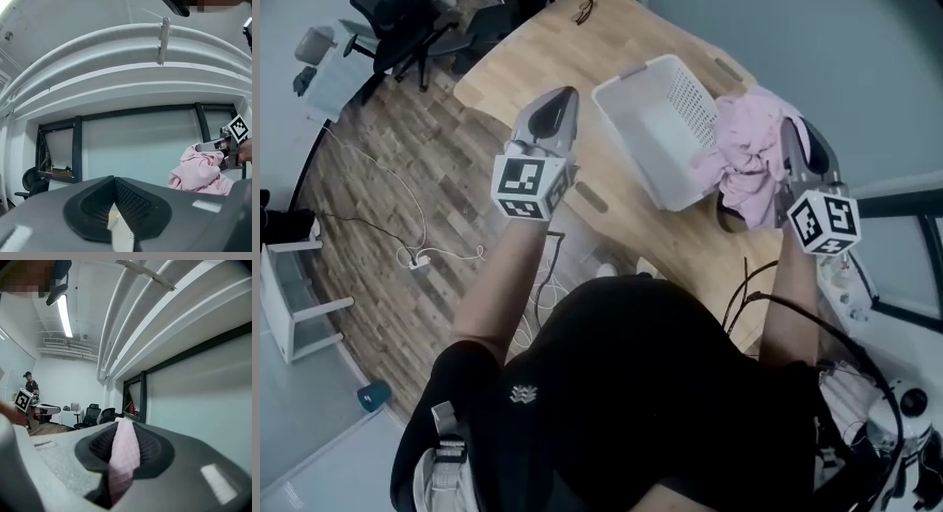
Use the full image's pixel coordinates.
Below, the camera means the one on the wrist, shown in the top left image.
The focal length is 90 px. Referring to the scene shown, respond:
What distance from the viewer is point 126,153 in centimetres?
108.9

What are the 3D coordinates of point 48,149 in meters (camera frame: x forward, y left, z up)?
(1.340, 1.532, -0.454)

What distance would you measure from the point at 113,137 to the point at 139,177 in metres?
0.61

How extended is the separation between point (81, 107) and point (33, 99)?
92.2 cm

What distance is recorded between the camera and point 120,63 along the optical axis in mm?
733

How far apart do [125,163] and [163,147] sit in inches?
20.45

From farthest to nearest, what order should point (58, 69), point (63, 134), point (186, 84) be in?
point (63, 134) → point (186, 84) → point (58, 69)

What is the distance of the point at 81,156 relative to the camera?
108.4 cm

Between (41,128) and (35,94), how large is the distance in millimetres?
780

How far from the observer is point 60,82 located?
2.580ft

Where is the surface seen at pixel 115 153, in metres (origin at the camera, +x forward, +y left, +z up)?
(1.102, 0.125, -0.349)

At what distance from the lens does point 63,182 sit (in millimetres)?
1002

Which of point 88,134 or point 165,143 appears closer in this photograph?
point 165,143

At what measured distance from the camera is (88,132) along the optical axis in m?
1.22

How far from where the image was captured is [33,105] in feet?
3.31

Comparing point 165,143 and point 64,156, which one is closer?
point 165,143

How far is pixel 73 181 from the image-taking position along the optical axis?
0.93 m
